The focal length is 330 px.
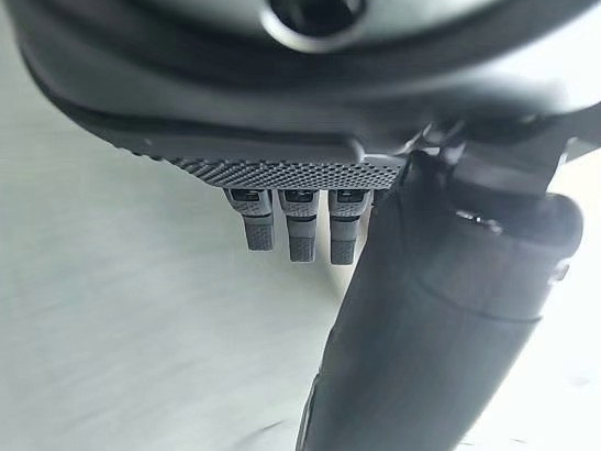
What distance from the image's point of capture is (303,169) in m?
0.094

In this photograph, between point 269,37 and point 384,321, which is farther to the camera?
point 384,321

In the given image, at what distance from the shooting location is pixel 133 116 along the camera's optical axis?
0.208ft

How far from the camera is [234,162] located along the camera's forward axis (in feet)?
0.264

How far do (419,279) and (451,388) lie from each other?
28 mm

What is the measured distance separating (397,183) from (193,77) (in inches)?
1.62

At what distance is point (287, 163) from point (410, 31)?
38 millimetres

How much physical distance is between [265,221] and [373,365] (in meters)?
0.116

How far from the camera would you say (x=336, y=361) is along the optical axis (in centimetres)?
8.2

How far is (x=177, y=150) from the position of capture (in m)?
0.071

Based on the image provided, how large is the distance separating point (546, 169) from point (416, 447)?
0.070 metres

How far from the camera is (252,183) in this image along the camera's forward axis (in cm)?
11.0

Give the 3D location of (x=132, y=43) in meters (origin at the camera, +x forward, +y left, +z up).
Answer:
(0.051, 0.023, 0.025)

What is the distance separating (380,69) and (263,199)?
0.382 feet

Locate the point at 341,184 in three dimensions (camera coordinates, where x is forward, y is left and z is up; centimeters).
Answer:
(10.6, -1.3, 1.3)

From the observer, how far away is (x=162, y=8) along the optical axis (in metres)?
0.047

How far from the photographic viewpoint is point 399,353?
0.068m

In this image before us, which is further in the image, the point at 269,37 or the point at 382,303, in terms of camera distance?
the point at 382,303

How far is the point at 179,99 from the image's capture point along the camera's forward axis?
2.29 inches

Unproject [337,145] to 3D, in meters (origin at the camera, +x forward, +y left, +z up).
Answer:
(0.062, -0.007, 0.015)

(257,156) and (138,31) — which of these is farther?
(257,156)
